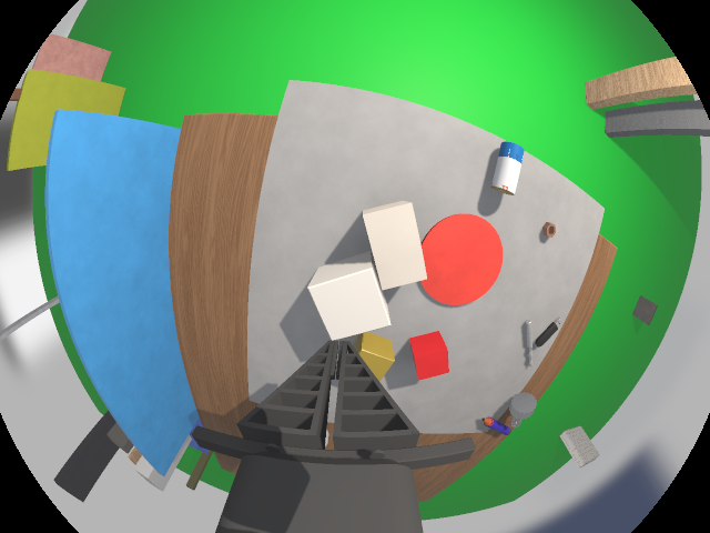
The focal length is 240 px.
Query: Estimate the distance from the camera to the block at 395,243. Report lengths in millimeters. No need to be exact. Digits only.
Result: 190
Query: how far away is the nut at 551,230 from the camera in this shot
Report lengths in millimeters. No need to be exact. Digits only.
Result: 217
Query: Is the battery at 507,168 farther from the camera than the coaster at 460,259? (Y/N)
Result: N
Query: How distant is the coaster at 460,259 from the point at 409,43 (millimeters)? No need to be exact. Digits only.
Result: 1031
Query: Compare the point at 577,392 with the point at 383,151: which one is closer to the camera?
Result: point at 383,151
Query: the depth at the point at 264,272 (millimeters)? No need to be exact. Digits only.
Result: 250
Query: is the cube at 350,297 more distant from the lens than the point at 261,350
(Y/N)
Result: N
